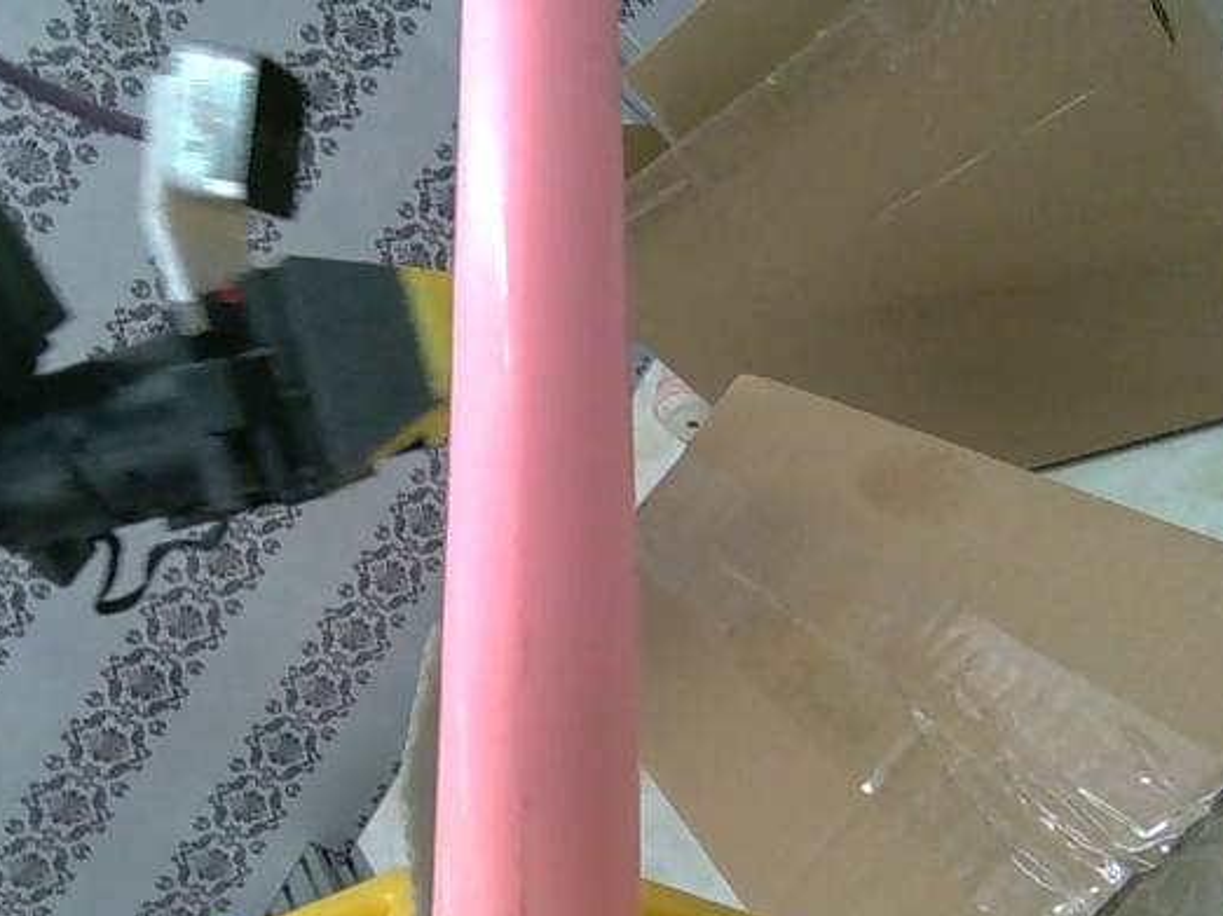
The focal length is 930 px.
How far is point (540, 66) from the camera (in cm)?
6.6
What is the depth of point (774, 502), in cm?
30.7
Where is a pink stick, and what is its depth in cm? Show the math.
Pixel: (537, 842)
Edges: (449, 559), (634, 565)
Size in pixels = sqrt((634 - 449)**2 + (565 - 559)**2) = 185 px
Real size ~ 1.2 cm
Distance = focal length * real size / size in pixels = 930 * 1.2 / 185 = 6.0 cm
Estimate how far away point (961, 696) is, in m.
0.219
